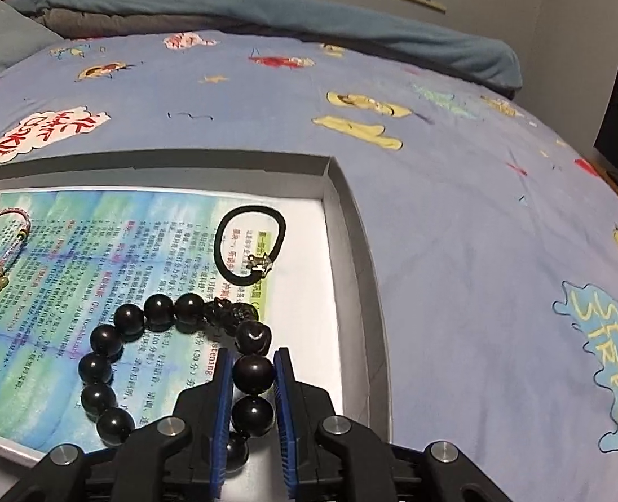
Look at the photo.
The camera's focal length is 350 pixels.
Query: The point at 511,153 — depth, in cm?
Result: 44.7 centimetres
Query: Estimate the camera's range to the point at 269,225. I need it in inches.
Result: 8.2 inches
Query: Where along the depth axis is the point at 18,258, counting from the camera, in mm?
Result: 160 millimetres
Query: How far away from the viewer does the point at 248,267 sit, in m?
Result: 0.180 metres
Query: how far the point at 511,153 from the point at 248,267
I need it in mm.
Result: 463 millimetres
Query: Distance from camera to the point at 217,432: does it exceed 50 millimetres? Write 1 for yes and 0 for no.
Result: 1
